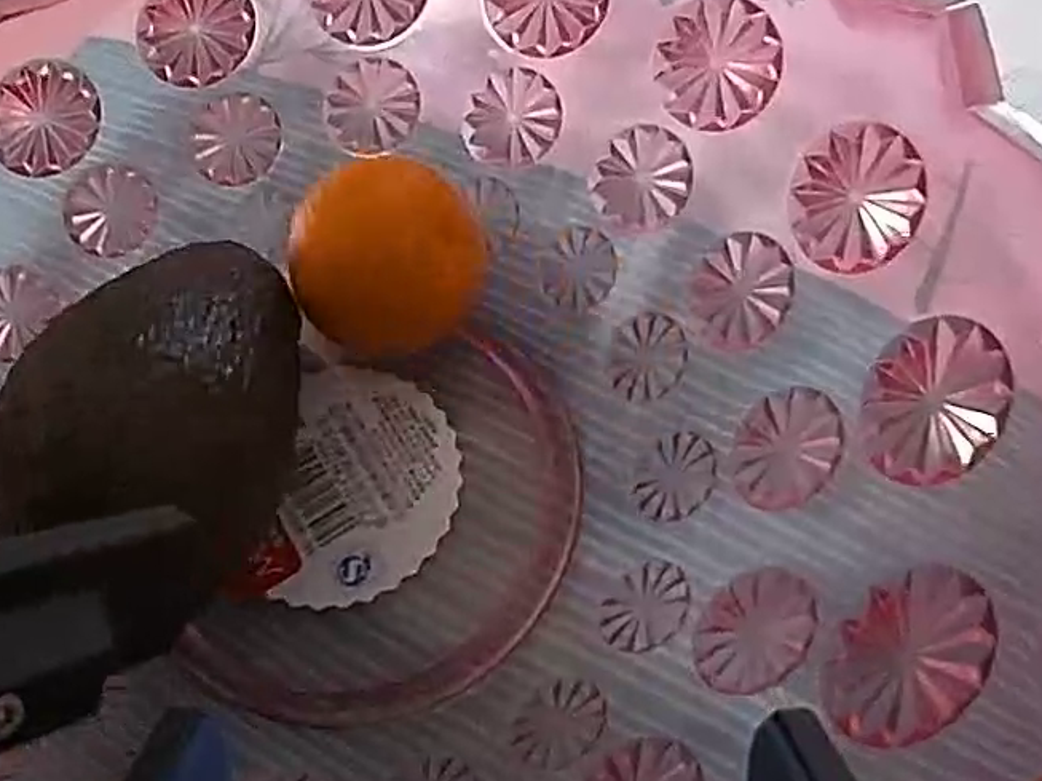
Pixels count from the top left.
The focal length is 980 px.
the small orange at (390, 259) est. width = 4.0 centimeters.
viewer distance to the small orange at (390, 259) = 18.1 centimeters.
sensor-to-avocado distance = 16.2 centimeters.
